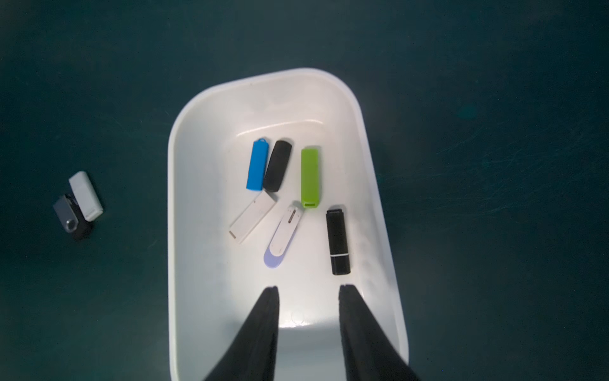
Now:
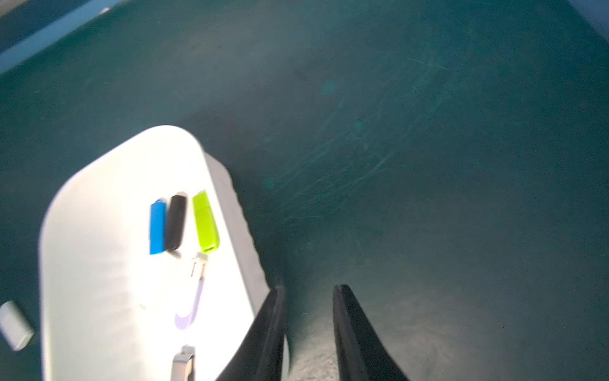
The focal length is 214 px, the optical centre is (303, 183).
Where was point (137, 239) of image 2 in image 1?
[234, 170]
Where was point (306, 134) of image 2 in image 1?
[430, 148]
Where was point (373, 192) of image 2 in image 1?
[478, 233]
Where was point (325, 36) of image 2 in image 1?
[482, 57]
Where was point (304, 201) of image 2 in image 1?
[407, 210]
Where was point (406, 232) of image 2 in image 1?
[497, 283]
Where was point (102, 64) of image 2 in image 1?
out of view
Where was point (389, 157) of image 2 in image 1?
[505, 208]
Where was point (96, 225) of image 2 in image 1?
[209, 143]
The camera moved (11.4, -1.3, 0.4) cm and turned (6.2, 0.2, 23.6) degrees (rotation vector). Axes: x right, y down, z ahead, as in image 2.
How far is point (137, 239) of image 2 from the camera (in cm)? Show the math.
Match in image 1: (234, 170)
Lens distortion: small
Corrected for the turn = (234, 170) rotated by (-6.2, -0.2, -23.6) degrees = (238, 222)
Parallax in x = 238 - 137 = 101 px
Pixels from centre = 238 - 303 = -65 px
Depth = (focal length × move right - pixels from centre × move ahead) / parallax = (214 × 11.4 - (-65) × 0.4) / 101 = (2439.6 - (-26)) / 101 = 2465.6 / 101 = 24.4 cm
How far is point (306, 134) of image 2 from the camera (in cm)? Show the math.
Match in image 1: (430, 148)
Lens distortion: small
Corrected for the turn = (430, 148) rotated by (-6.2, -0.2, -23.6) degrees = (407, 125)
Parallax in x = 407 - 306 = 101 px
Pixels from centre = 407 - 303 = 104 px
Depth = (focal length × move right - pixels from centre × move ahead) / parallax = (214 × 11.4 - 104 × 0.4) / 101 = (2439.6 - 41.6) / 101 = 2398 / 101 = 23.7 cm
